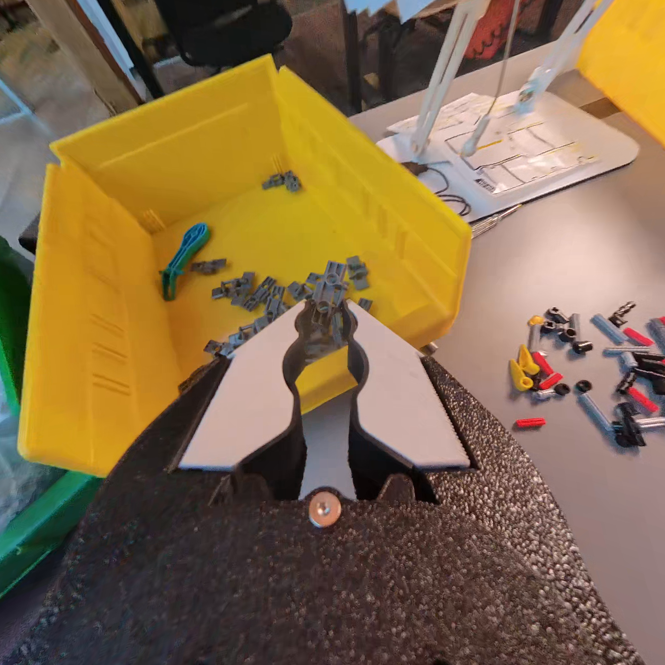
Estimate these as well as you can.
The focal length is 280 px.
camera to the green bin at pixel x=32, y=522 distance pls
The camera sees the green bin at pixel x=32, y=522 at a depth of 5.8 in.
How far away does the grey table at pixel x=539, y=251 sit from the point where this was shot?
The picture puts the grey table at pixel x=539, y=251 at a depth of 9.3 in.
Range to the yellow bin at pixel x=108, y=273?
The depth of the yellow bin at pixel x=108, y=273 is 8.6 in.
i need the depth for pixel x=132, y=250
The depth of pixel x=132, y=250 is 10.7 in.
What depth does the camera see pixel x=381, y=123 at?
The depth at pixel x=381, y=123 is 14.3 in.
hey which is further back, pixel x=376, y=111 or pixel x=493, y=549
Between pixel x=376, y=111 and pixel x=493, y=549, the object deeper in the scene is pixel x=376, y=111.
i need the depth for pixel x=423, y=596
By my estimate, pixel x=423, y=596 is 1.7 in from the camera.
